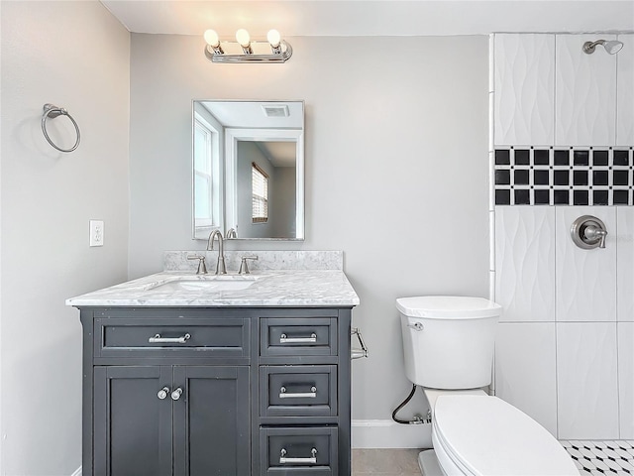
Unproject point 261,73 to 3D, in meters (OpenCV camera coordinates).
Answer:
(-0.29, -0.84, 1.95)

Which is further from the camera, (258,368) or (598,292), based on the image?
(598,292)

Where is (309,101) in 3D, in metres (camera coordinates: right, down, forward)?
(-0.04, -0.70, 1.95)

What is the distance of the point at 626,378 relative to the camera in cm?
196

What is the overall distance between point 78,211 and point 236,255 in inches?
28.2

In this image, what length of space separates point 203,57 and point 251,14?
1.16 feet

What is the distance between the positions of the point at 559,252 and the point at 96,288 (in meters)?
2.25

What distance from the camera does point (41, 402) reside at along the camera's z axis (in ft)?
4.55

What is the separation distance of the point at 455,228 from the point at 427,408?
0.95 m

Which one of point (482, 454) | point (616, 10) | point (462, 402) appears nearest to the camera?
point (482, 454)

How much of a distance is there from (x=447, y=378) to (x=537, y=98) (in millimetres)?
1463

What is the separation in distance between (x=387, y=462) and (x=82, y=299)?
5.07 ft

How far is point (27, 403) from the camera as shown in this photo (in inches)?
52.1

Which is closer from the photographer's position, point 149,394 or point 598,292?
point 149,394

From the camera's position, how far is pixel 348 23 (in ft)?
6.01

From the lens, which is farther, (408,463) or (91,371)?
(408,463)

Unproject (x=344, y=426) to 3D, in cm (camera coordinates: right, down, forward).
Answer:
(9, 64, 128)

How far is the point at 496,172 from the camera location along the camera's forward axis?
1937 mm

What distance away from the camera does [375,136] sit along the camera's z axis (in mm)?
1955

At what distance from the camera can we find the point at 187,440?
50.0 inches

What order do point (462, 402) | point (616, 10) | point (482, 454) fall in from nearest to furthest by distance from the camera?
point (482, 454)
point (462, 402)
point (616, 10)

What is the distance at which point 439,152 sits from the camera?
6.42ft

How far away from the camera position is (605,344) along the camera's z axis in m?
1.96
